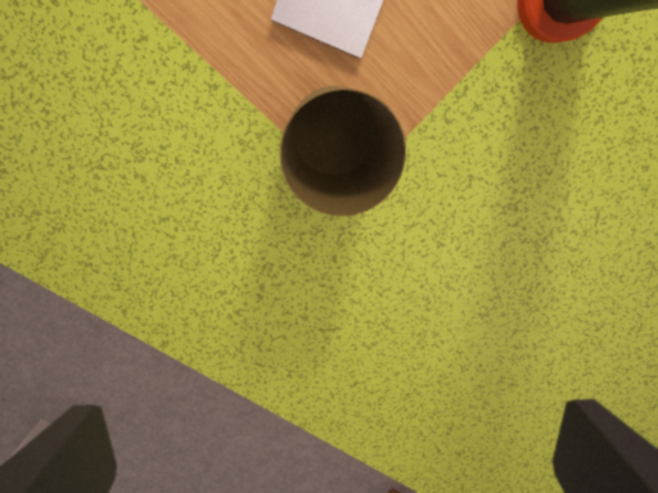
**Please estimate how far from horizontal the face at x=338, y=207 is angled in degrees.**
90

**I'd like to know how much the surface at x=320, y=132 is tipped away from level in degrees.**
0

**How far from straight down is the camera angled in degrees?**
22

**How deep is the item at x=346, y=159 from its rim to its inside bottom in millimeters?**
154

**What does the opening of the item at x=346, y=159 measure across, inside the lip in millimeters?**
95

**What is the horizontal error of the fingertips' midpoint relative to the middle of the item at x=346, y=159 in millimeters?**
20

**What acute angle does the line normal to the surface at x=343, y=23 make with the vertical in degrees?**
0

